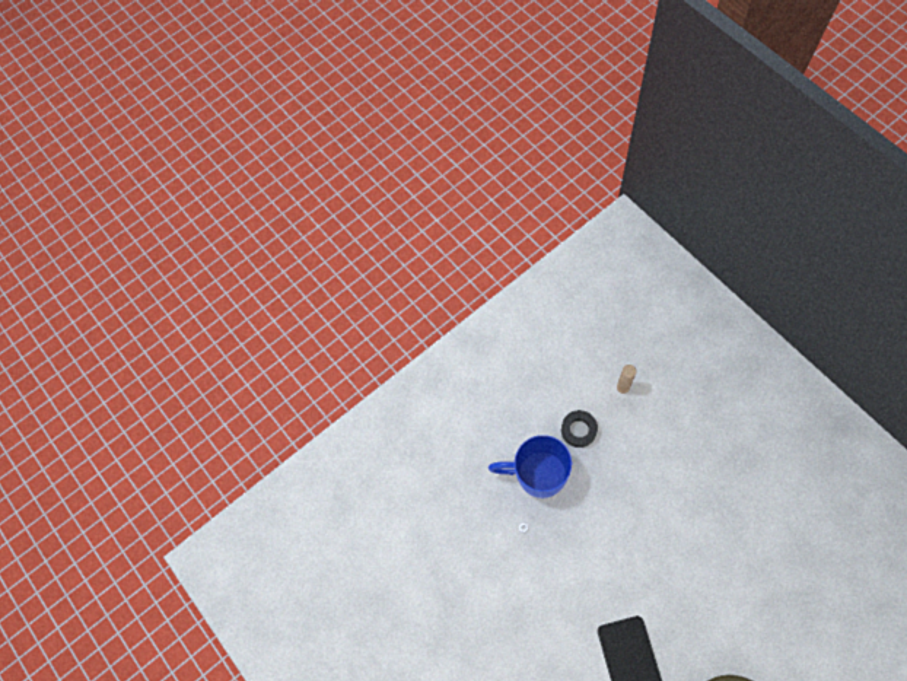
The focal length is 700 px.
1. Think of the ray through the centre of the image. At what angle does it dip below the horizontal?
66 degrees
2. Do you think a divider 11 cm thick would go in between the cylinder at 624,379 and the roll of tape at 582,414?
nope
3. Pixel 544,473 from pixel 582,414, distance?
11 cm
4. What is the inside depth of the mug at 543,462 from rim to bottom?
8 cm
